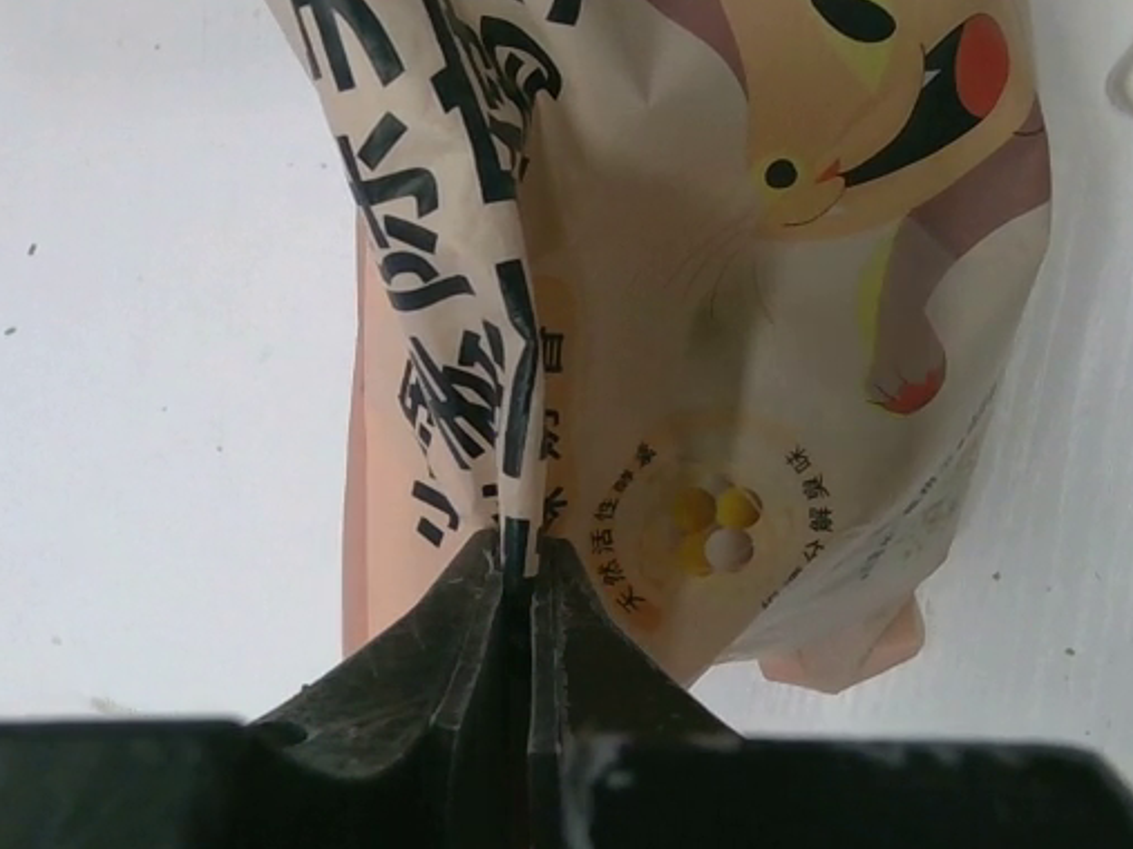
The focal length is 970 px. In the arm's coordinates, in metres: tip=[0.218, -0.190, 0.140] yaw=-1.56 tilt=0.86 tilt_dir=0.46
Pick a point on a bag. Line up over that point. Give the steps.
Bag: pixel (720, 231)
Spot straight below the gripper: (769, 442)
Error right in the picture: about 0.026 m, ignoring height (the point only appears left of the landing spot because of the viewpoint)
Error up in the picture: about 0.048 m
Picture right, in the arm's axes = (cos(yaw), sin(yaw)) = (cos(-1.56), sin(-1.56)) = (0.011, -1.000)
Picture up, in the arm's axes = (-sin(yaw), cos(yaw)) = (1.000, 0.011)
Move = error right * picture right + error up * picture up = 0.026 * (0.011, -1.000) + 0.048 * (1.000, 0.011) = (0.048, -0.025) m
Target = tip + move = (0.218, -0.190) + (0.048, -0.025) = (0.266, -0.215) m
Length of the move = sqrt(0.048^2 + (-0.025)^2) = 0.054 m
Lined up already (within 0.02 m)? 0.054 >= 0.02, so no
